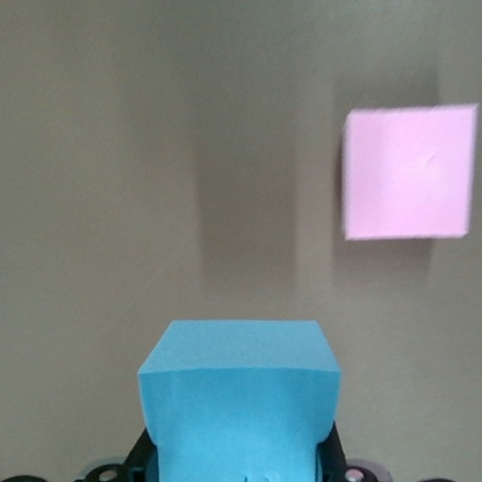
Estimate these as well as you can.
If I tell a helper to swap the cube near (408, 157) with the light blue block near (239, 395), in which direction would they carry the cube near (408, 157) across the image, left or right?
Left.
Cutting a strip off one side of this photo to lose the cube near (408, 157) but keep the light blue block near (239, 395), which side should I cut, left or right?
Right.
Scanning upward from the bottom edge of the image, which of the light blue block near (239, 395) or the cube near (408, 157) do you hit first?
The light blue block.
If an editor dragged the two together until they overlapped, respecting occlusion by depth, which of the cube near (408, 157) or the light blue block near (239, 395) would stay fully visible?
The light blue block.
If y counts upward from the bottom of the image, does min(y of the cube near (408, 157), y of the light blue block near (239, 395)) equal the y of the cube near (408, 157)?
No.
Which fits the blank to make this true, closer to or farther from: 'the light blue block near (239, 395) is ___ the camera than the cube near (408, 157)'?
Closer to.
